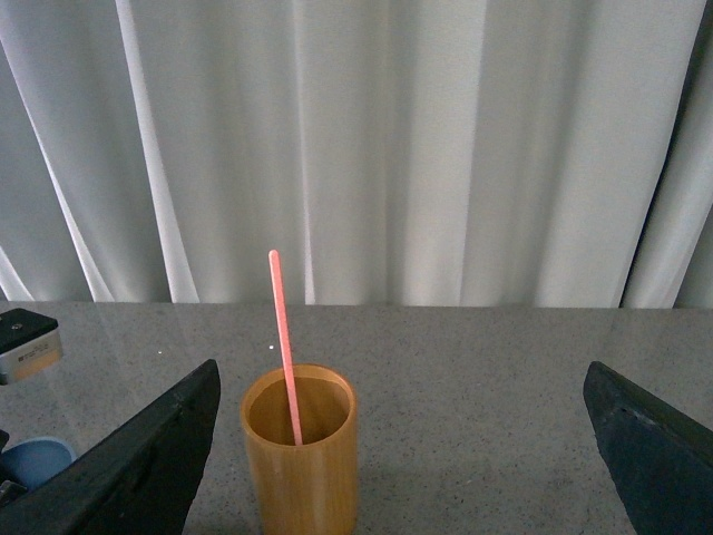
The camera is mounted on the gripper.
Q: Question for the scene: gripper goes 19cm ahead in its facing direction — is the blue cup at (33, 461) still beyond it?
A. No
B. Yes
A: A. No
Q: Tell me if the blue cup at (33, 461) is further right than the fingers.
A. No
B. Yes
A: A. No
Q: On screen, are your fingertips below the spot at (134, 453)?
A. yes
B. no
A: B. no
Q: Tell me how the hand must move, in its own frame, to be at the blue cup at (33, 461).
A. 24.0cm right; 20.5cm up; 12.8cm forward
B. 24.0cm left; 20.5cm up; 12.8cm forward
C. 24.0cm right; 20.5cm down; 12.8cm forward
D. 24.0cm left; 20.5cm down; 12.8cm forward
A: D. 24.0cm left; 20.5cm down; 12.8cm forward
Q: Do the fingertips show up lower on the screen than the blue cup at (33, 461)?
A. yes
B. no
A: B. no
